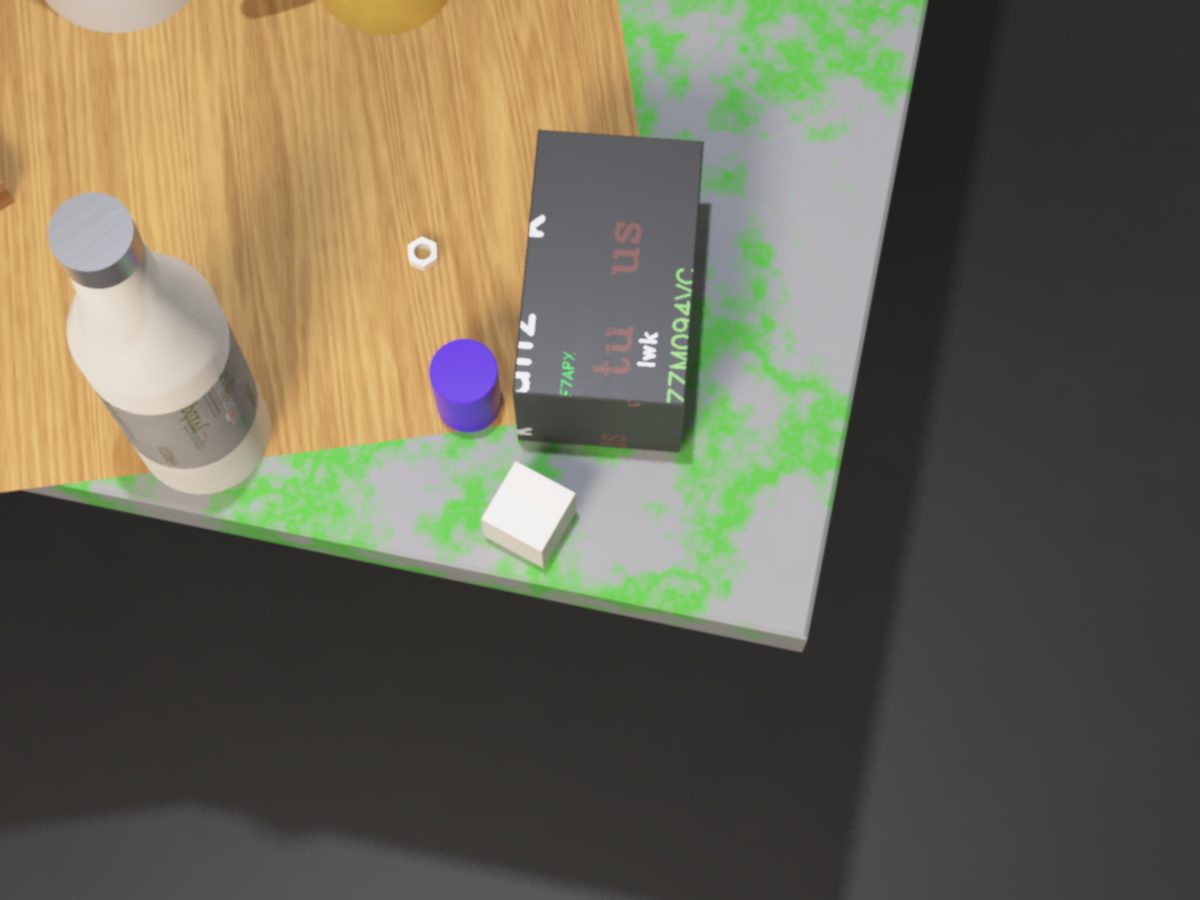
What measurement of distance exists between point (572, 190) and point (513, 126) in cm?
9.7

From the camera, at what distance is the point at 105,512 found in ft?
5.416

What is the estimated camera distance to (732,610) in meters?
0.972

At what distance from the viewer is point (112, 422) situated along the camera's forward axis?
0.997 metres

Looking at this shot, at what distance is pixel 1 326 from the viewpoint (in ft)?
3.317

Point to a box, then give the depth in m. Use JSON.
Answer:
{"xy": [608, 291], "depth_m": 0.943}

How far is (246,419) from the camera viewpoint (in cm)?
94.3

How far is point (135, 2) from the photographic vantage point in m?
1.031

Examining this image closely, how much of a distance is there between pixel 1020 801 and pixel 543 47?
76.9 centimetres

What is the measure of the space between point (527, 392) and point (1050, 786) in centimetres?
79.5

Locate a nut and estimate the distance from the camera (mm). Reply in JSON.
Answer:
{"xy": [423, 245], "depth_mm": 1018}

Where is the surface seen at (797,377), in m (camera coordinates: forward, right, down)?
(1.003, 0.090, -0.033)

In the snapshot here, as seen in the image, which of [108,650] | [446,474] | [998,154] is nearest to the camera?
[446,474]

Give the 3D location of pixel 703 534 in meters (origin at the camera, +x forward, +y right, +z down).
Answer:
(0.982, 0.046, 0.038)

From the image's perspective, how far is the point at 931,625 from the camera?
63.96 inches

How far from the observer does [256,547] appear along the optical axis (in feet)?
5.389

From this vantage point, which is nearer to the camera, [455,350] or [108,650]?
[455,350]

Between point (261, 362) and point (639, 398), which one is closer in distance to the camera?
point (639, 398)
